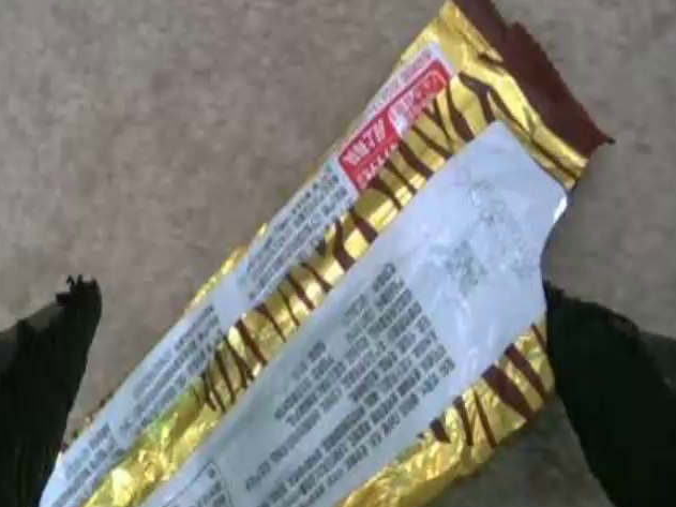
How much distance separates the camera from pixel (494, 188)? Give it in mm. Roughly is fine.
127
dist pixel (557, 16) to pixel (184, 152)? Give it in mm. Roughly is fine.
104
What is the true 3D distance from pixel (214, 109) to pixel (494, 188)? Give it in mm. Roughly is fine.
82
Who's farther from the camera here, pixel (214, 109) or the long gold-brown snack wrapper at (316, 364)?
pixel (214, 109)
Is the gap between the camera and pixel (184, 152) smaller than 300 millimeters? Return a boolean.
true
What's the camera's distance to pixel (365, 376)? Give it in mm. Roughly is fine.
125
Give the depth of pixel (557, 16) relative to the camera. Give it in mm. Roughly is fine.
135
